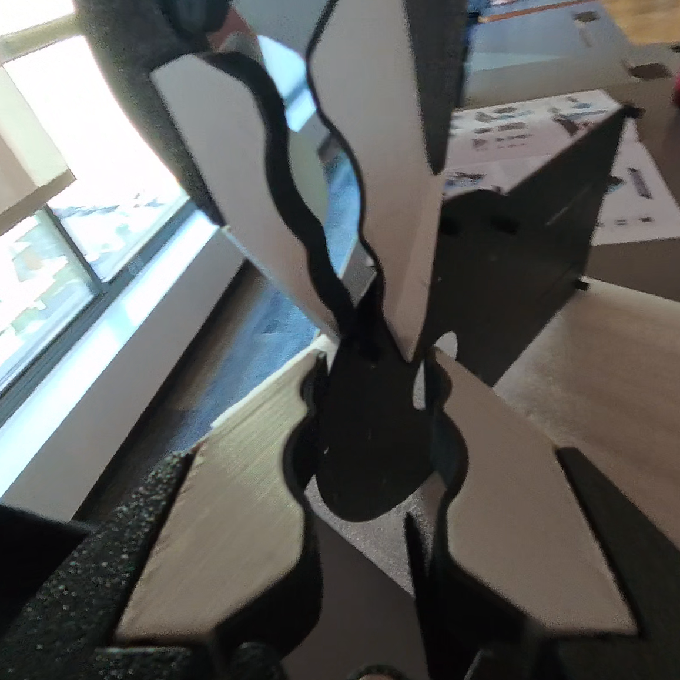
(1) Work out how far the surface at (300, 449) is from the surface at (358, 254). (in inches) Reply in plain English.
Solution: Going straight from the surface at (300, 449) to the surface at (358, 254) covers 14.8 in.
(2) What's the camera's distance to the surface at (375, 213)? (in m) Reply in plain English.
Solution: The camera sees the surface at (375, 213) at a depth of 0.136 m.
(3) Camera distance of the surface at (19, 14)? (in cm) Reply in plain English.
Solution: Relative to the camera, the surface at (19, 14) sits at a depth of 200.9 cm.
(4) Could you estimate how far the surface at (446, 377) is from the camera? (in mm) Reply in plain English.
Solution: Along the camera's viewing axis, the surface at (446, 377) is 114 mm out.
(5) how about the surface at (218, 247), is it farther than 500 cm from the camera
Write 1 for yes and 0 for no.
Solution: 0
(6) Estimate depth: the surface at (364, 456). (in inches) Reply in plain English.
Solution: Relative to the camera, the surface at (364, 456) sits at a depth of 7.5 in.
